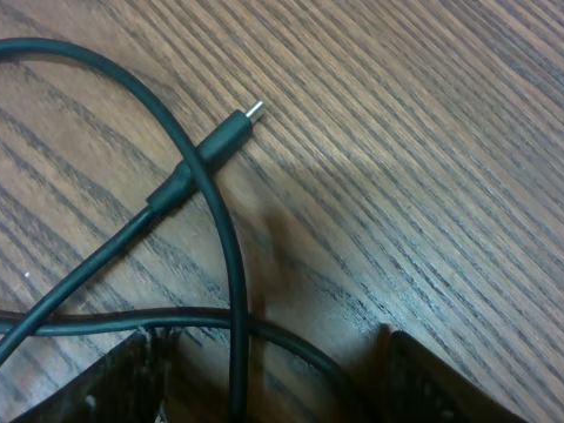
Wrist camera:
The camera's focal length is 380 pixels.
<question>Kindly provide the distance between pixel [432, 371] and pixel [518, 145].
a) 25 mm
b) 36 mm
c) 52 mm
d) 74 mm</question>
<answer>d</answer>
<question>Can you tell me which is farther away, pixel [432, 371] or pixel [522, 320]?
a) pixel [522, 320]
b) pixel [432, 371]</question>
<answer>a</answer>
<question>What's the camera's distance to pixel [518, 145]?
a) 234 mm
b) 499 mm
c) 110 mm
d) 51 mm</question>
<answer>c</answer>
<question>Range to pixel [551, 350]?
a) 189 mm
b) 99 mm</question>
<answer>b</answer>
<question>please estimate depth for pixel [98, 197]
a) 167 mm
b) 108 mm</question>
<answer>b</answer>
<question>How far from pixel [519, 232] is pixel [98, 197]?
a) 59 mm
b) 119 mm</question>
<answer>b</answer>
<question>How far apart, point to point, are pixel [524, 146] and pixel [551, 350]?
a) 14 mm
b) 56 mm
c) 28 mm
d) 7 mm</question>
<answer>b</answer>
